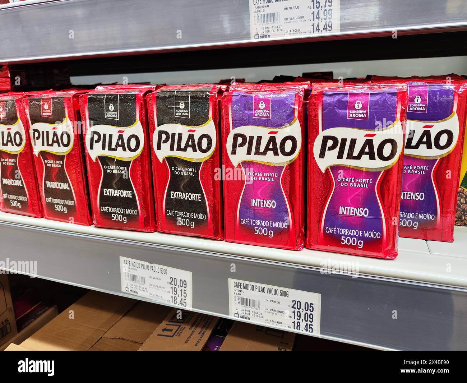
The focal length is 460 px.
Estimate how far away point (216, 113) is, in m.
0.453
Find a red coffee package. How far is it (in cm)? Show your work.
Pixel: (355, 167)
Opposite edges: (352, 253), (358, 83)
Apparent size = sqrt((358 - 352)**2 + (253 - 83)**2) = 170 px
Physical size ~ 15.5 cm
Distance from the camera = focal length * physical size / apparent size = 460 * 15.5 / 170 = 41.9 cm
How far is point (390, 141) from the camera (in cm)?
40.9
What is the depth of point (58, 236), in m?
0.520
